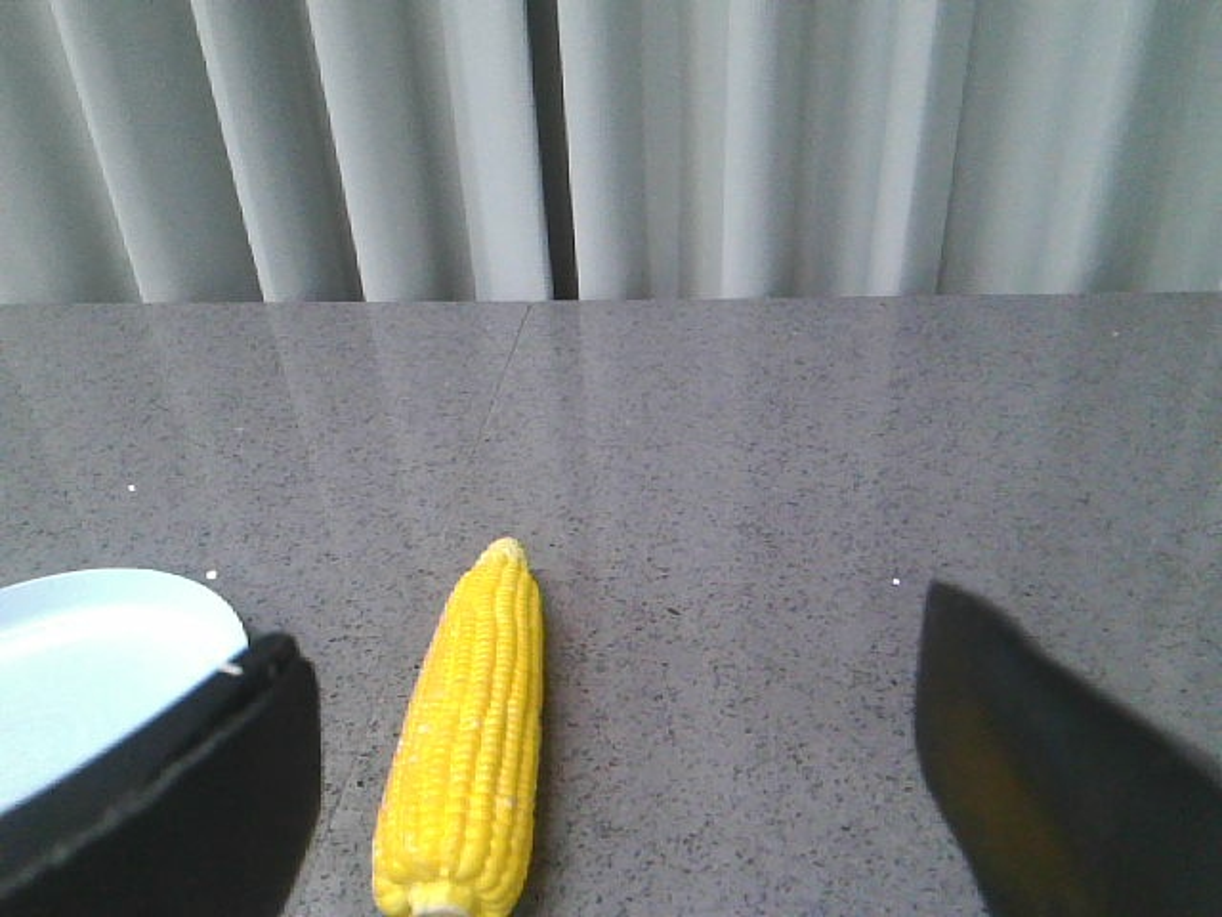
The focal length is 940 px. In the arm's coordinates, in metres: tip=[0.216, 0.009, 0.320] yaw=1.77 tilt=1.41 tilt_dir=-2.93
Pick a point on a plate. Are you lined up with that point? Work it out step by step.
Plate: pixel (84, 667)
Going straight down, the gripper lands: below the image
Error right in the image ~ -0.252 m
Error up in the image ~ 0.224 m
Image right, in the arm's axes = (cos(yaw), sin(yaw)) = (cos(1.77), sin(1.77)) = (-0.198, 0.980)
Image up, in the arm's axes = (-sin(yaw), cos(yaw)) = (-0.980, -0.198)
Move = error right * image right + error up * image up = -0.252 * (-0.198, 0.980) + 0.224 * (-0.980, -0.198) = (-0.170, -0.291) m
New position = tip + move = (0.216, 0.009) + (-0.170, -0.291) = (0.046, -0.282) m
Length of the move = sqrt((-0.170)**2 + (-0.291)**2) = 0.337 m
Lined up (within 0.02 m)? 0.337 >= 0.02, so no
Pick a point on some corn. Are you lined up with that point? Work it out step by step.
Corn: pixel (463, 736)
Going straight down, the gripper lands: below the image
Error right in the image ~ -0.066 m
Error up in the image ~ 0.142 m
Image right, in the arm's axes = (cos(yaw), sin(yaw)) = (cos(1.77), sin(1.77)) = (-0.198, 0.980)
Image up, in the arm's axes = (-sin(yaw), cos(yaw)) = (-0.980, -0.198)
Move = error right * image right + error up * image up = -0.066 * (-0.198, 0.980) + 0.142 * (-0.980, -0.198) = (-0.126, -0.093) m
New position = tip + move = (0.216, 0.009) + (-0.126, -0.093) = (0.090, -0.084) m
Length of the move = sqrt((-0.126)**2 + (-0.093)**2) = 0.157 m
Lined up (within 0.02 m)? 0.157 >= 0.02, so no
